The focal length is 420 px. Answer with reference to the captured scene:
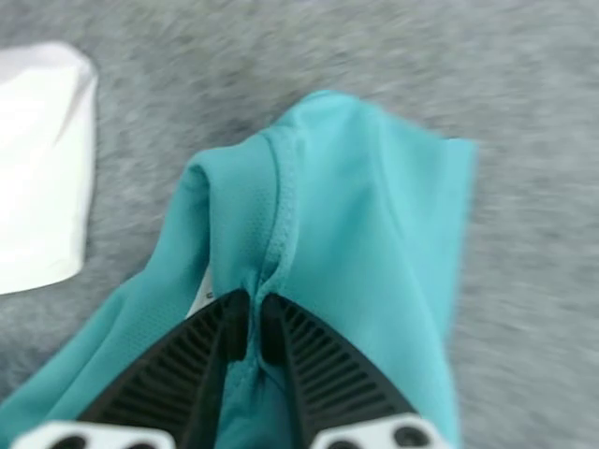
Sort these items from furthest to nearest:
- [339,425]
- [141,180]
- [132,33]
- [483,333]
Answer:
[132,33], [141,180], [483,333], [339,425]

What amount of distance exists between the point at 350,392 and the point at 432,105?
0.457 feet

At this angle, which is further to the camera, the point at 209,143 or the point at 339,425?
the point at 209,143

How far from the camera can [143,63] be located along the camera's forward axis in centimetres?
20.3

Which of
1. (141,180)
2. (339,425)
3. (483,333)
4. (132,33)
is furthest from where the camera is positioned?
(132,33)

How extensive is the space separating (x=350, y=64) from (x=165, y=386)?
0.162m

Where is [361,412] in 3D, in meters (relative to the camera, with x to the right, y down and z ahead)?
(0.014, 0.039, 0.085)

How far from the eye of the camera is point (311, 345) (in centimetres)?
10.5

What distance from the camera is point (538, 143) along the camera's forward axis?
17.7 cm

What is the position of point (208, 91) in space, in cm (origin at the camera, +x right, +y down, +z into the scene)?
(-3.9, -5.9, 19.6)

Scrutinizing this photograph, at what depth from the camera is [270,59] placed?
0.196 meters

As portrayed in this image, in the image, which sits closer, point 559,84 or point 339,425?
point 339,425

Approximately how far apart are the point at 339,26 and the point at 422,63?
43 millimetres

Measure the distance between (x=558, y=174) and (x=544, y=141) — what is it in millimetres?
16

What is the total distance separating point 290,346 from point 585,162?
147 millimetres

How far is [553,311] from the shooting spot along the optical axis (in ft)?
0.487

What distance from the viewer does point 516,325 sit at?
0.147 meters

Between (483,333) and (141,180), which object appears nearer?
(483,333)

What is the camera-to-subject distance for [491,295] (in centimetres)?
15.2

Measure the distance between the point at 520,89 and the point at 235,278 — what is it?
150 mm

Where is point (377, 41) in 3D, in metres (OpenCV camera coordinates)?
(0.040, -0.084, 0.202)

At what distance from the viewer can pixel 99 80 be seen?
0.200 metres

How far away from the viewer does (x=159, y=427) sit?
0.080m
